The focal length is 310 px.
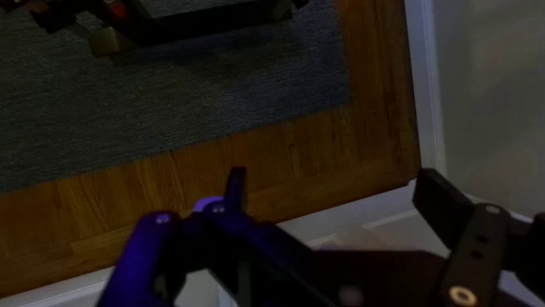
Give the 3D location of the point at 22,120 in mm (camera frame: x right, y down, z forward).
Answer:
(-846, -115, 1051)

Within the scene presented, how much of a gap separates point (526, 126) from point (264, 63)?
0.870 meters

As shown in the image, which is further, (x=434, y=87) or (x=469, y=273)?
(x=434, y=87)

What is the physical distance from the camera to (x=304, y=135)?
1292 millimetres

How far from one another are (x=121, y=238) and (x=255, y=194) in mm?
539

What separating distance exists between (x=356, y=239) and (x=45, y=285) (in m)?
1.169

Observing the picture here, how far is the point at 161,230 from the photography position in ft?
0.332

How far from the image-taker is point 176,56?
3.655 feet

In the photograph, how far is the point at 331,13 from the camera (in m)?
1.202

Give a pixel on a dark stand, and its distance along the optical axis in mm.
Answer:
(221, 25), 1048 mm

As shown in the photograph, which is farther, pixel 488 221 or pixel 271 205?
pixel 271 205

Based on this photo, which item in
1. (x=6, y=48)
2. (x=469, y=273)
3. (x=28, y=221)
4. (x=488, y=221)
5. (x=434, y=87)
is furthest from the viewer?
(x=434, y=87)

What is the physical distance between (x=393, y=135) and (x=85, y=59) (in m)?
1.234

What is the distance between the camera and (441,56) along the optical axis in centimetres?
120.3

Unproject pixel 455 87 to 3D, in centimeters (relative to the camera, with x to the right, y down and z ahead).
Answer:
(67.7, -25.1, 117.1)

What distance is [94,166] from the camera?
3.710 feet

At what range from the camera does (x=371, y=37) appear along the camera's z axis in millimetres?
1263

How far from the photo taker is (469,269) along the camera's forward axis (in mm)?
78
